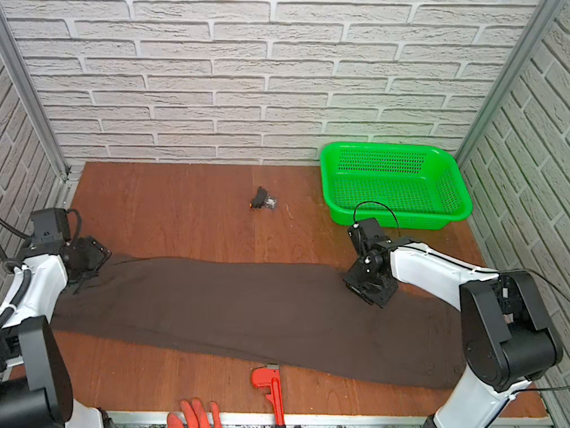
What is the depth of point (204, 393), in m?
0.835
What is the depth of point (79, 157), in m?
1.244
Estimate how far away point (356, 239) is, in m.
0.828
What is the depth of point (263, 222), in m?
1.123
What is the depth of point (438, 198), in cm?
117.3
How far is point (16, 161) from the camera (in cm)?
102.6
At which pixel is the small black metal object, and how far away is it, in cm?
(261, 199), 115.5 cm
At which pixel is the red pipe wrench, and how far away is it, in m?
(266, 377), 0.842 m
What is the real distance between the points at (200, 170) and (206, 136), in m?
0.110
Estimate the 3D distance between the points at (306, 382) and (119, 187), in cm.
73.7
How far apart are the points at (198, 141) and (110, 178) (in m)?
0.289
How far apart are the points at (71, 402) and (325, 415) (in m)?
0.534
